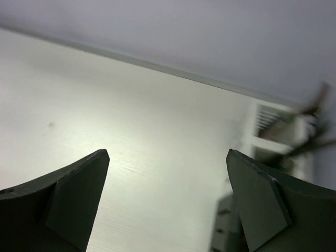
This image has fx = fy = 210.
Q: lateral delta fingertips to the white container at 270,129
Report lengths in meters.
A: right 0.222 m
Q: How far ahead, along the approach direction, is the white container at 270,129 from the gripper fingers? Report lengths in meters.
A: ~0.202 m
